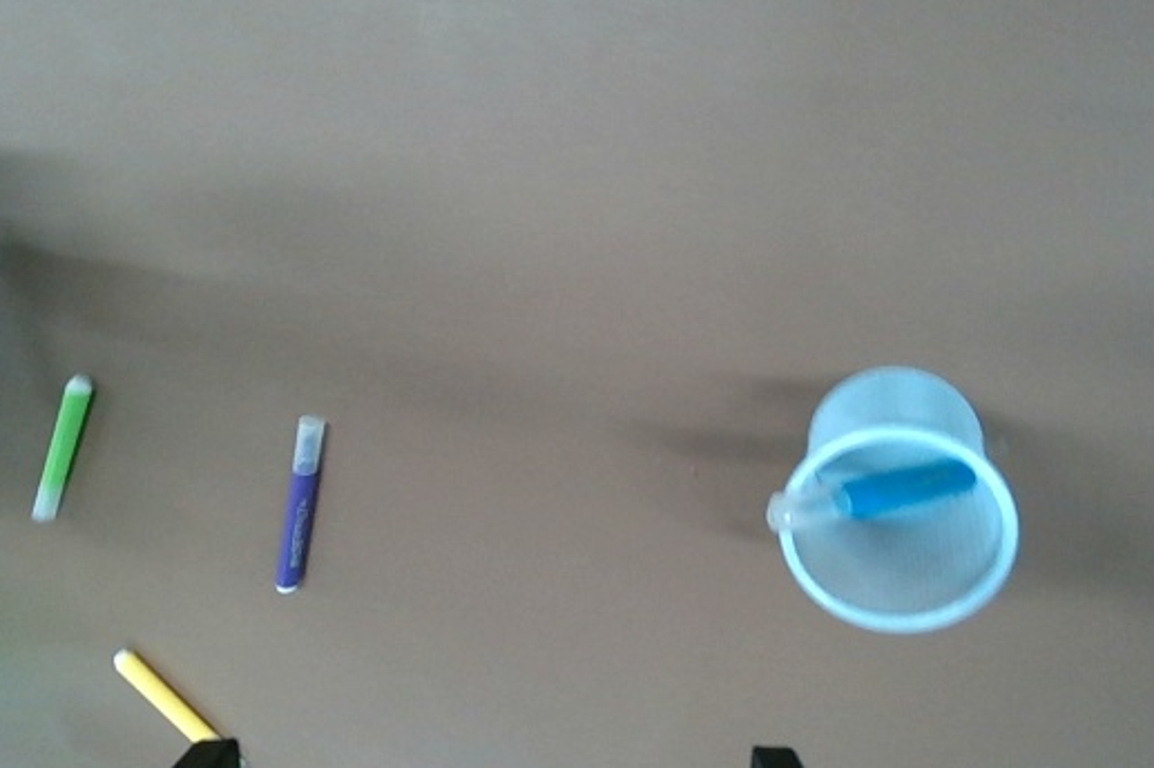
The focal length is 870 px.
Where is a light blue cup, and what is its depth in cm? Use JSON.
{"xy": [916, 570], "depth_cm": 38.9}
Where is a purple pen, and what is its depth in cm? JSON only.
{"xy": [311, 427], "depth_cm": 53.8}
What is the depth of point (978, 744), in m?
0.466
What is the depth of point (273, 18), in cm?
45.8
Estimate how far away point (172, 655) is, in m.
0.667
